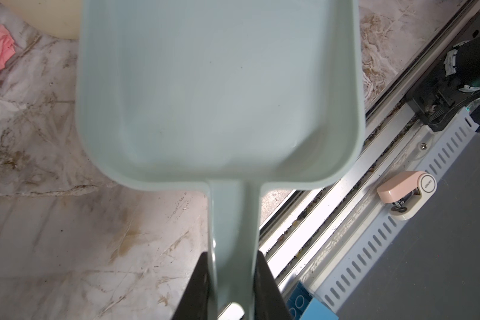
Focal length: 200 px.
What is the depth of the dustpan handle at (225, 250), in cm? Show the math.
Physical size ≈ 1.9 cm
Endpoints: (208, 250), (256, 250)
Apparent size = 256 - 208 = 48 px
Depth = focal length · physical size / apparent size = 200 · 1.9 / 48 = 7.9 cm
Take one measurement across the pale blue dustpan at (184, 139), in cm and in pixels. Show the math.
Physical size ≈ 11.5 cm
Endpoints: (81, 139), (362, 139)
Apparent size = 362 - 81 = 281 px
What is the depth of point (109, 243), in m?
0.228
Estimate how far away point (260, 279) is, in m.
0.075
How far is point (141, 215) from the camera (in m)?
0.235
